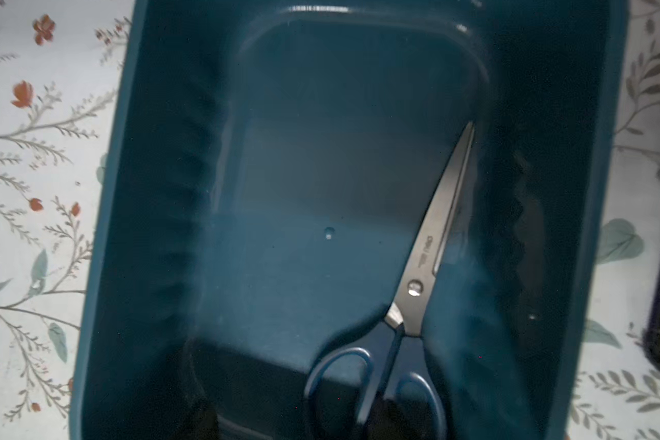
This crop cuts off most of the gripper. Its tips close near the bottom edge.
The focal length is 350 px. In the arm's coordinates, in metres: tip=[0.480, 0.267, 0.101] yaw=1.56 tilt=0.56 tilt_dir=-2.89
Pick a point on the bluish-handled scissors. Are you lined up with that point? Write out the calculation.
Bluish-handled scissors: at (390, 347)
Going straight down, the gripper lands at: (328, 340)
Error right in the image ≈ 0.031 m
Error up in the image ≈ -0.002 m
Image right, in the arm's axes = (cos(yaw), sin(yaw)) = (cos(1.56), sin(1.56)) = (0.011, 1.000)
Image up, in the arm's axes = (-sin(yaw), cos(yaw)) = (-1.000, 0.011)
Move = error right · image right + error up · image up = 0.031 · (0.011, 1.000) + (-0.002) · (-1.000, 0.011) = (0.002, 0.031) m
New position = tip + move = (0.480, 0.267) + (0.002, 0.031) = (0.482, 0.298) m
Length of the move = √(0.002² + 0.031²) = 0.031 m
Lined up (within 0.02 m)? 0.031 ≥ 0.02, so no
